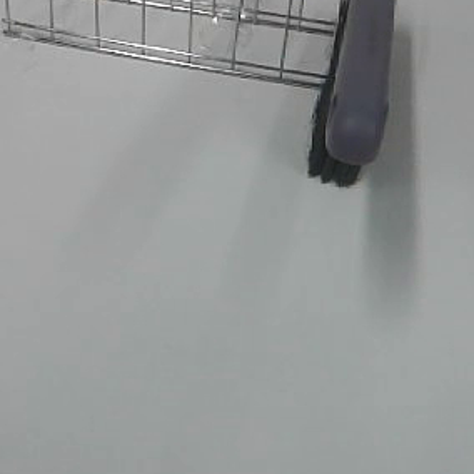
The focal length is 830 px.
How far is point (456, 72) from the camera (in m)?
0.675
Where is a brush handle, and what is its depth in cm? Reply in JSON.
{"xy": [361, 85], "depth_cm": 40.0}
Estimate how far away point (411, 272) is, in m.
0.511
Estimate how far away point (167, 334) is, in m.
0.462
